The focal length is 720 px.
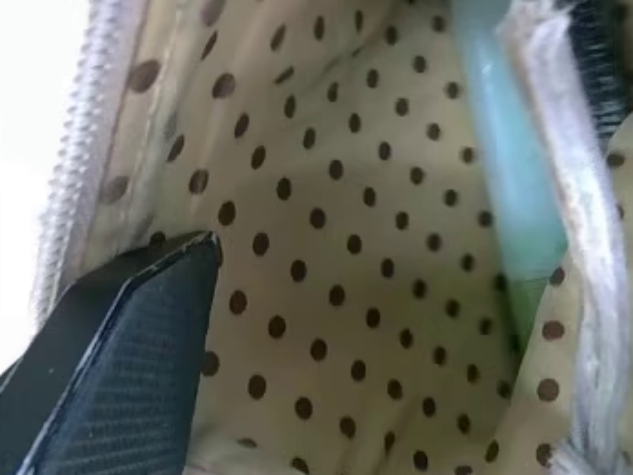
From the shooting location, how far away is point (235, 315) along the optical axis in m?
0.109

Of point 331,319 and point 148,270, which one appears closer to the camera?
point 148,270

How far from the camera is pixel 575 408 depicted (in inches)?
3.45

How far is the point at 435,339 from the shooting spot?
0.133 meters

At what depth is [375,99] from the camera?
13.6cm

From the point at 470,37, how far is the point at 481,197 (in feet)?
0.100

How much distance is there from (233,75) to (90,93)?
0.025 metres

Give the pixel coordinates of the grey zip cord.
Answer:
(573, 228)

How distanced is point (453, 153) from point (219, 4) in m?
0.070

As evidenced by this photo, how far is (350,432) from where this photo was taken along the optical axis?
11.9 centimetres

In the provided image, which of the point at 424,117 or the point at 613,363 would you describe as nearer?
the point at 613,363

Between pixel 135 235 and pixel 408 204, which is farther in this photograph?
pixel 408 204

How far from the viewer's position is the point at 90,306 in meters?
0.074

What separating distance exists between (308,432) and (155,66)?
0.205ft

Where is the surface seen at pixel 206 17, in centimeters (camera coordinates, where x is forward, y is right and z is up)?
(7.6, -1.1, 2.3)

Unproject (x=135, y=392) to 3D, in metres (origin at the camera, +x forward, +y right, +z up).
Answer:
(0.076, -0.018, -0.015)

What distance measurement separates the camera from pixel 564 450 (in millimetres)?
85

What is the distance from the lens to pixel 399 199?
13.6cm
